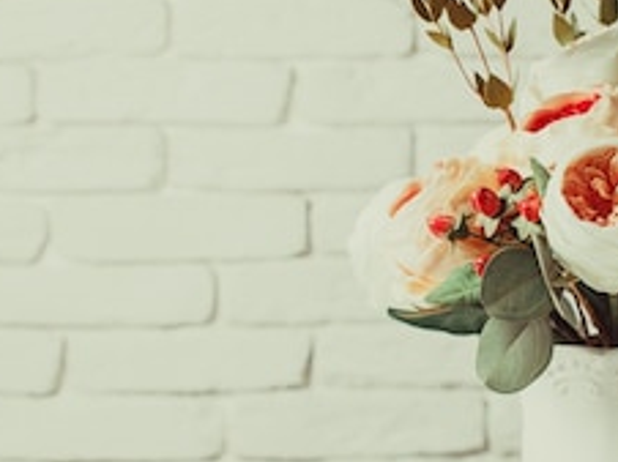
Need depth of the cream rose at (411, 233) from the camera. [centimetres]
about 107.7 centimetres
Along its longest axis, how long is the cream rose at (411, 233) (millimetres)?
about 84 millimetres
